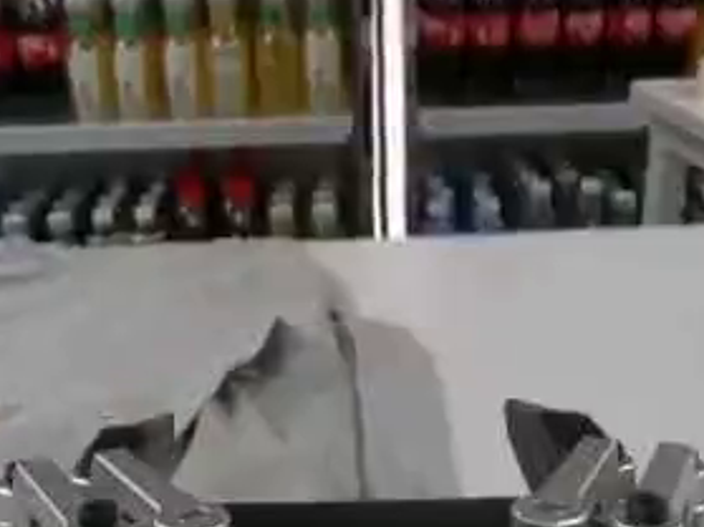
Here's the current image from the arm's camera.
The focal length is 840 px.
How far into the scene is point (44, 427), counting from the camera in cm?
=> 35.0
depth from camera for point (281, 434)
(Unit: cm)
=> 34.6
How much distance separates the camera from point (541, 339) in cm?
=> 42.8
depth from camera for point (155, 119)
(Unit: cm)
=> 128.8
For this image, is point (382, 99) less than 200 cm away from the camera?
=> yes
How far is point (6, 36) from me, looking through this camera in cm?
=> 123.8
